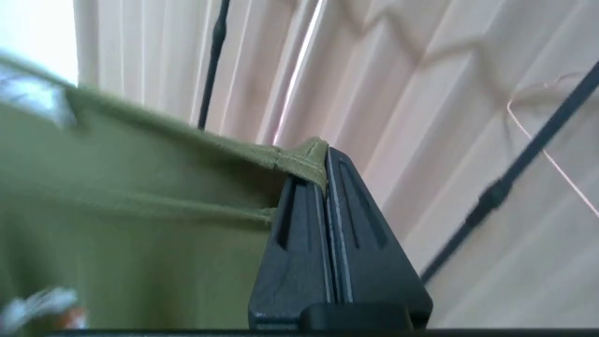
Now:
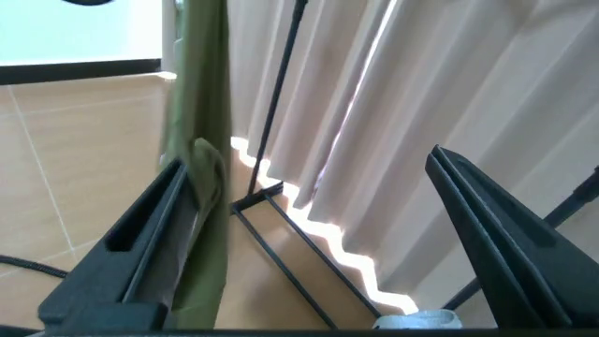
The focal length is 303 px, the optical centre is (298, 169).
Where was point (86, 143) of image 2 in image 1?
out of view
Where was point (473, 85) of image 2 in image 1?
[383, 119]
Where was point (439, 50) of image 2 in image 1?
[351, 87]
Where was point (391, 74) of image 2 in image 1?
[312, 108]
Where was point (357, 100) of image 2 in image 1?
[283, 134]
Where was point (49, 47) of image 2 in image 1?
out of view
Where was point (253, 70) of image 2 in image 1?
[178, 104]
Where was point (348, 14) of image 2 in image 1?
[267, 51]
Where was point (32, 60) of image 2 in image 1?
out of view
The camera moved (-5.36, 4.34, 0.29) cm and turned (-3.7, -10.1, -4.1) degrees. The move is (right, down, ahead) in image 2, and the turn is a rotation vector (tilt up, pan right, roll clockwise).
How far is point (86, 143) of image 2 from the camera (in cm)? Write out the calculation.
Match in image 1: out of view, so can't triangulate
Depth ≈ 130.3 cm
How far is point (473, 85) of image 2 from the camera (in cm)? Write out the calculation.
Match in image 1: (383, 119)
Lens distortion: small
With the camera's turn undone = (383, 119) rotated by (3.7, 10.1, 4.1) degrees = (450, 103)
Parallax in x = 450 - 473 = -23 px
Pixels from centre = 450 - 298 = 152 px
Depth = (focal length · move right - pixels from centre · move ahead) / parallax = (303 · (-5.36) - 152 · 0.29) / (-23) = (-1624.08 - 44.08) / (-23) = -1668.16 / (-23) = 72.5 cm
